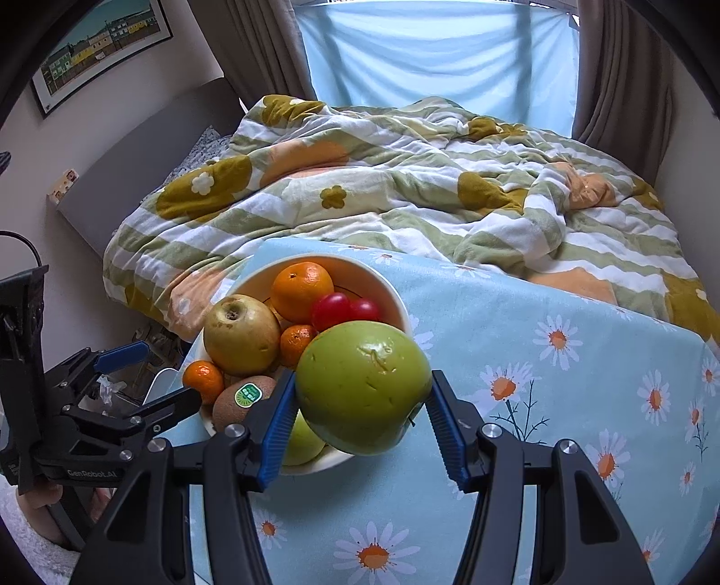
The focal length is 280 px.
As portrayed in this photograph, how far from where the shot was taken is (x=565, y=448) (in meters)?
0.06

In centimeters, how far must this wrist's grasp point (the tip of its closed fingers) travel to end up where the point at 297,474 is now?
9.5

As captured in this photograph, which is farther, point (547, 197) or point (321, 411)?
point (547, 197)

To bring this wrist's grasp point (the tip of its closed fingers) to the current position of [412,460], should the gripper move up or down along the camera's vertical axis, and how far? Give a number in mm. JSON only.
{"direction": "down", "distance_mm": 80}

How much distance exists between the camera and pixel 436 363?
0.734 feet

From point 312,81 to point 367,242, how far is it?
120.7 cm

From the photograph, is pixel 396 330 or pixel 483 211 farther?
pixel 483 211

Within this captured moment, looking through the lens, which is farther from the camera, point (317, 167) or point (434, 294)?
point (317, 167)

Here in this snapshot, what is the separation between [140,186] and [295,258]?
111.3 centimetres

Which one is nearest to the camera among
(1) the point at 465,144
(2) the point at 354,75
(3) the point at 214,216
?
(3) the point at 214,216

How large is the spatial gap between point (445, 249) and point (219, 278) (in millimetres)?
519

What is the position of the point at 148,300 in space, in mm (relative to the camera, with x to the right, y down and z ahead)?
(-668, -21, 684)

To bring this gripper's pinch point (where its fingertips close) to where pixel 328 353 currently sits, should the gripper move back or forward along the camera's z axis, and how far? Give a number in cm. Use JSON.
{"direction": "back", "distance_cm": 3.1}

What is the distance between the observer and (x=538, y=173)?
58.3 cm

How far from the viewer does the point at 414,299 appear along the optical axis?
261mm

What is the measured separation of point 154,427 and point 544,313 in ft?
1.03

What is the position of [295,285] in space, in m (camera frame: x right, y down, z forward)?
(-0.055, -0.018, 0.229)

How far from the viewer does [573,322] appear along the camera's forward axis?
0.695 feet

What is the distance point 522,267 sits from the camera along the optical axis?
0.43 meters

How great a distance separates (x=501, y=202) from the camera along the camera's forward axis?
1.715 feet

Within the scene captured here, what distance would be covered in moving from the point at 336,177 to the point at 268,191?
0.619ft

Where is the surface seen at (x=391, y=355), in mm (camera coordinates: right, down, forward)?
(11, 16, 93)

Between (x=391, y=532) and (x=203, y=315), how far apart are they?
0.59m

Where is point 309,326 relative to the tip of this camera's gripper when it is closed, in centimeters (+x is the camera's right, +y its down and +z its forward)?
(-4.4, -2.1, 10.2)

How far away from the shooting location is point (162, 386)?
0.23 metres

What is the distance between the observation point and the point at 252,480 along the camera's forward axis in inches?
2.45

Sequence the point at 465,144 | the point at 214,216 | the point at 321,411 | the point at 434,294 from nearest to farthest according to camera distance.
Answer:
1. the point at 321,411
2. the point at 434,294
3. the point at 214,216
4. the point at 465,144
